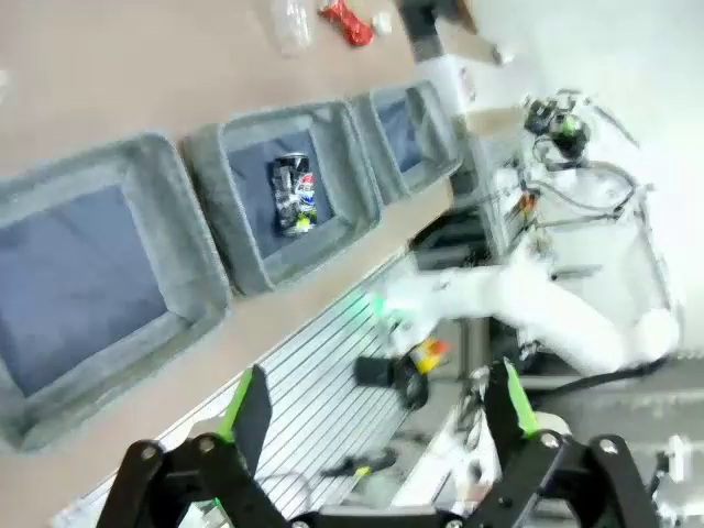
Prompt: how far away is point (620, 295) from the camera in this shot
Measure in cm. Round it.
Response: about 332 cm

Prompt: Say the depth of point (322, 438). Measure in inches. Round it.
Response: about 32 in

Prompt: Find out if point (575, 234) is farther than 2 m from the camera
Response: yep

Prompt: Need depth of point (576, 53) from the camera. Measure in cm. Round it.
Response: about 277 cm

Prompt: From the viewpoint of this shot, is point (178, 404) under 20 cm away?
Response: nope

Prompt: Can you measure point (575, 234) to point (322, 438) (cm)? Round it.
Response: about 347 cm

